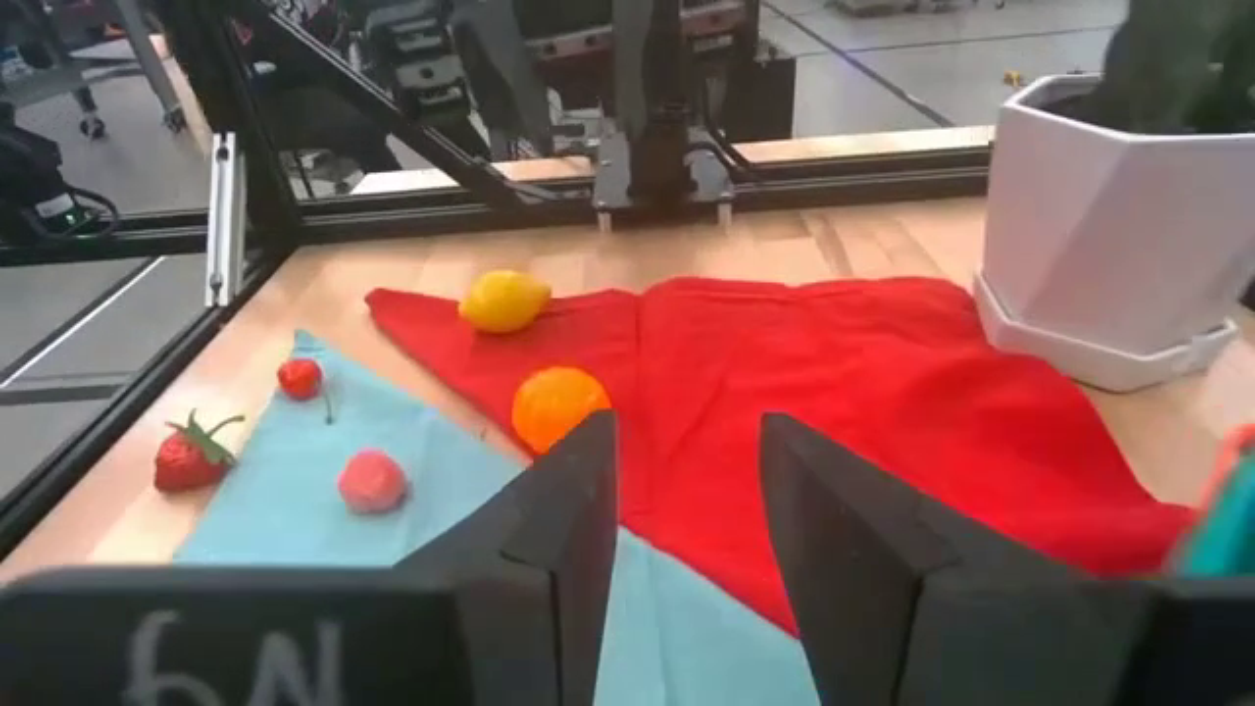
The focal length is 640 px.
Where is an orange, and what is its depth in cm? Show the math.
Position in the image: (559, 395)
Edges: (514, 431), (591, 376)
Apparent span = √((591 - 514)² + (431 - 376)²) = 95 px
True span ≈ 5.0 cm
Depth = focal length · true span / apparent span = 640 · 5.0 / 95 = 33.7 cm
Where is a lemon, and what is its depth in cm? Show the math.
Position in the image: (506, 297)
Edges: (483, 330), (524, 273)
Apparent span = √((524 - 483)² + (330 - 273)²) = 70 px
True span ≈ 4.8 cm
Depth = focal length · true span / apparent span = 640 · 4.8 / 70 = 43.9 cm
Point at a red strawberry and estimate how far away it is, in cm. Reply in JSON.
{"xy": [193, 461], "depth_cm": 33.3}
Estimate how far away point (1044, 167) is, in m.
0.322
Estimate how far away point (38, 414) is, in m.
1.835
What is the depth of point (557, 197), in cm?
58.0
